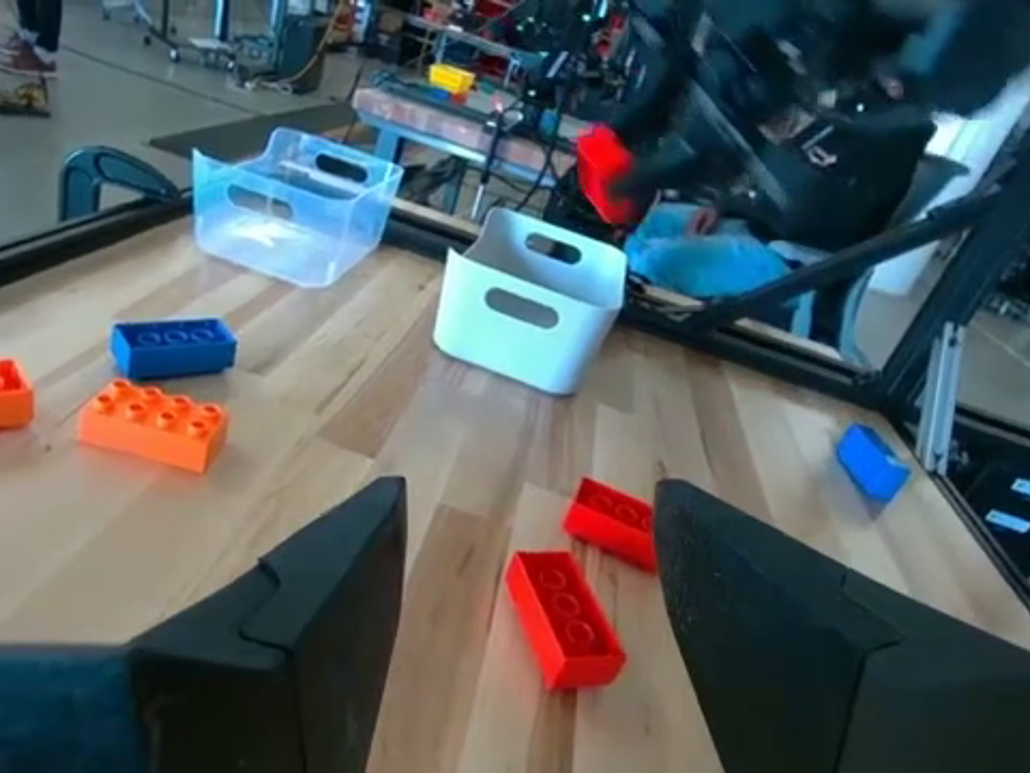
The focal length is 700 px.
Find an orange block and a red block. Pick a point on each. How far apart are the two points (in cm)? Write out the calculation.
Orange block: at (142, 421), depth ≈ 34.6 cm
Red block: at (576, 647), depth ≈ 29.7 cm
Offset across the image ≈ 23.0 cm
Depth offset = 34.6 - 29.7 = 4.9 cm
Straight-line distance = √(offset across the image² + depth offset²) = √(23.0² + 4.9²) = 23.5 cm
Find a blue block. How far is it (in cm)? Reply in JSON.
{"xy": [177, 346], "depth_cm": 40.9}
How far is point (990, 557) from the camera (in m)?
0.52
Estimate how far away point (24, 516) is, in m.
0.30
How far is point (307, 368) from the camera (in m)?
0.47
